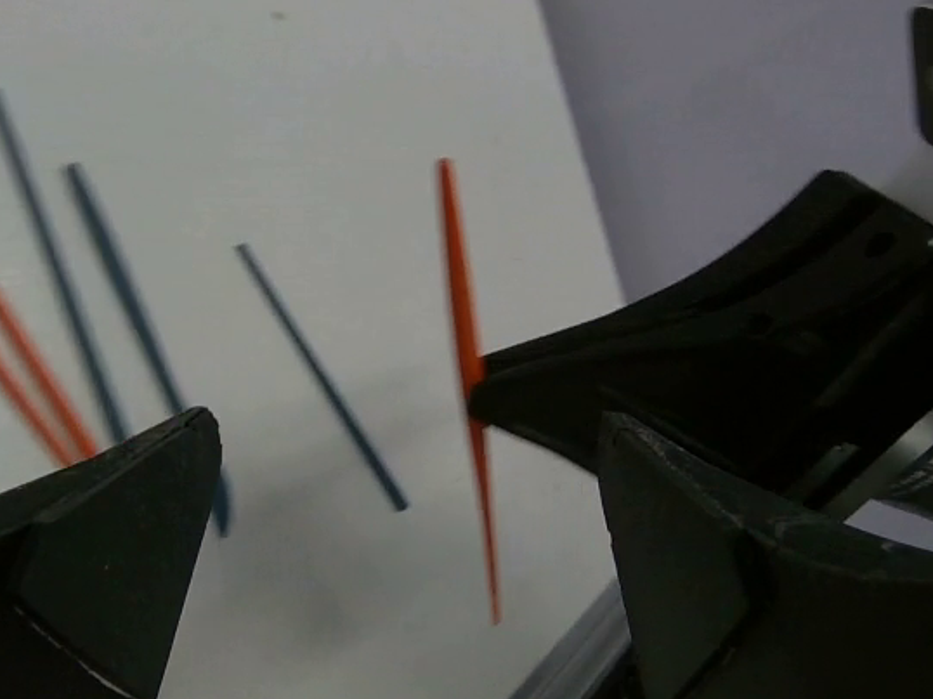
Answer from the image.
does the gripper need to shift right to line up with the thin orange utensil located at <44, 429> nope
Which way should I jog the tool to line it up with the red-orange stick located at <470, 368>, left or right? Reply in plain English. Horizontally, the red-orange stick located at <470, 368> is offset from the gripper to the right.
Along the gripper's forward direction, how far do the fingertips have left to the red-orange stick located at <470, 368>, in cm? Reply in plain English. Counting only the direction the gripper points, the red-orange stick located at <470, 368> is ahead of the jaw tips by 4.0 cm.
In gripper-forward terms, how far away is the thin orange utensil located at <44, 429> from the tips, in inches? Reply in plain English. Along the tool axis, the thin orange utensil located at <44, 429> sits beyond the tool tip by 2.8 in.
